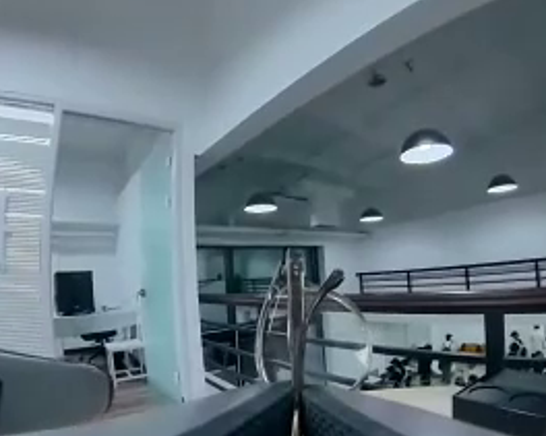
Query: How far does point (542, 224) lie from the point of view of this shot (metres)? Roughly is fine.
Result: about 3.97 metres
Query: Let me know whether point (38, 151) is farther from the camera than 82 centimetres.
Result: yes
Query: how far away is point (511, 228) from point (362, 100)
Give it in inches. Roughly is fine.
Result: about 134 inches
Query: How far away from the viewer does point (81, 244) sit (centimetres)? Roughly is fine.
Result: about 383 centimetres
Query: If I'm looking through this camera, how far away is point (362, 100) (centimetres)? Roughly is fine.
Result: about 361 centimetres
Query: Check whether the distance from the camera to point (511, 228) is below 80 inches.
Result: no
